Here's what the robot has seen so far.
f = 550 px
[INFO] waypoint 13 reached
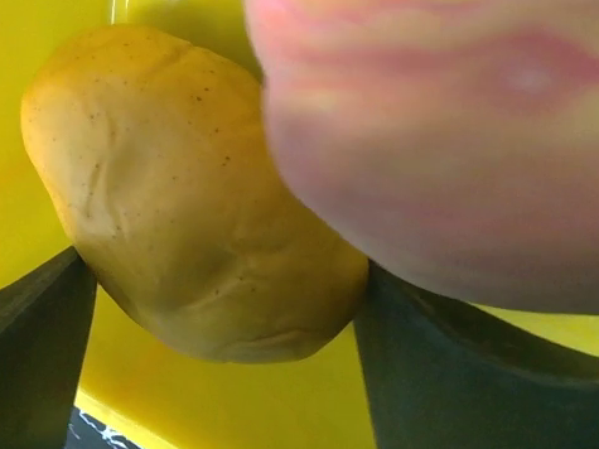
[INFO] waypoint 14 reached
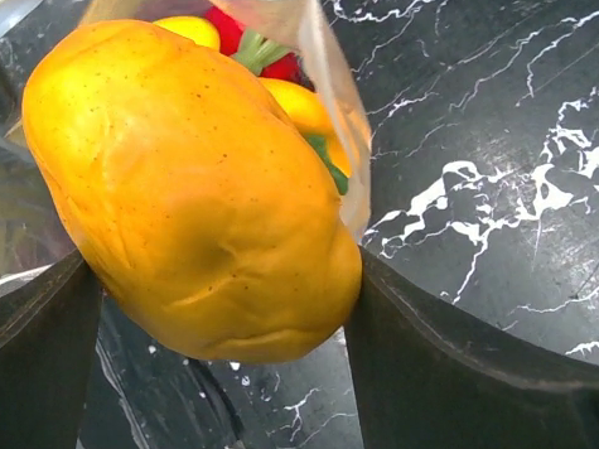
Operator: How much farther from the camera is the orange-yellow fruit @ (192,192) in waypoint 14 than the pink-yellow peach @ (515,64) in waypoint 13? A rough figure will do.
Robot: 27 millimeters
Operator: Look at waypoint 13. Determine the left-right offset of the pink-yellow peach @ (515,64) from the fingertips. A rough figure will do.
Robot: right 41 millimeters
